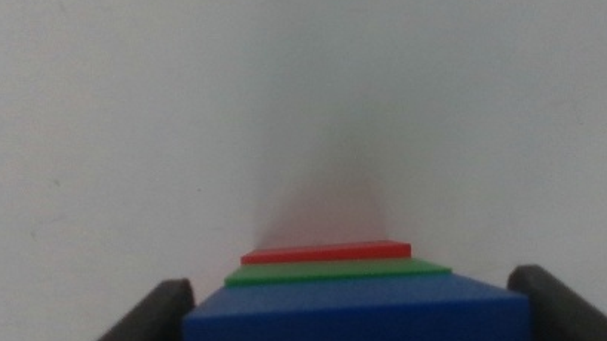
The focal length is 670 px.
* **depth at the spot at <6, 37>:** 0.26 m.
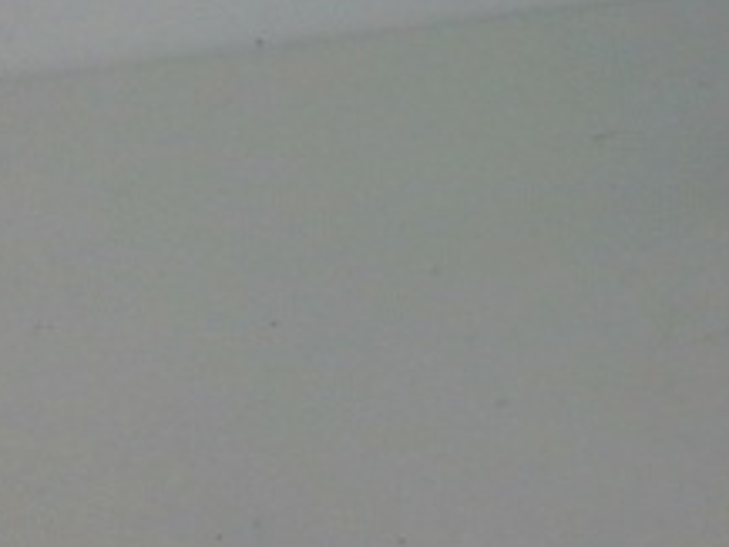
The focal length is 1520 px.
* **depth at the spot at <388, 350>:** 0.45 m.
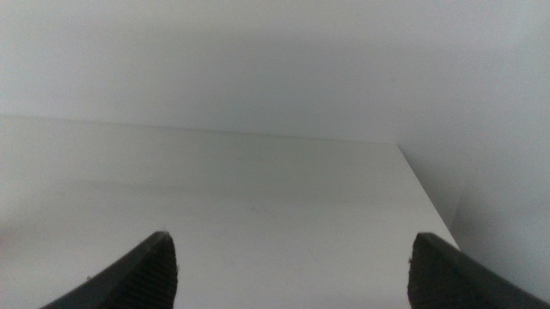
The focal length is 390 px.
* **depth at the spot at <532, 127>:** 0.53 m.
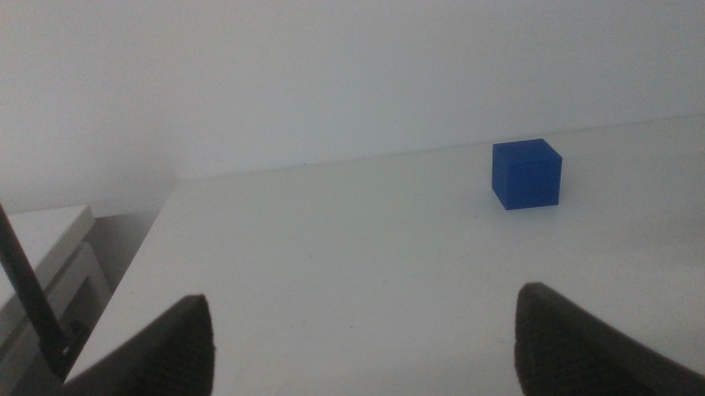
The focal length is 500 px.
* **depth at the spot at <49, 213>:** 0.63 m.
